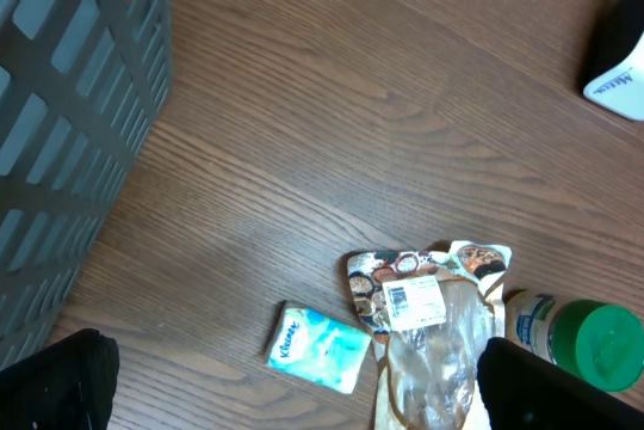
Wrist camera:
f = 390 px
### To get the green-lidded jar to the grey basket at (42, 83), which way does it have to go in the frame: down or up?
Up.

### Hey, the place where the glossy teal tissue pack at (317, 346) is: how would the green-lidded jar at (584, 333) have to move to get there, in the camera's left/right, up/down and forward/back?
Left: 20.0 centimetres / down: 1.6 centimetres / forward: 2.1 centimetres.

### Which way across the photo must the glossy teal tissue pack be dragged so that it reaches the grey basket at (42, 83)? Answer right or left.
Left.

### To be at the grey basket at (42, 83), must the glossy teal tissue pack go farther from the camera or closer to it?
Closer.

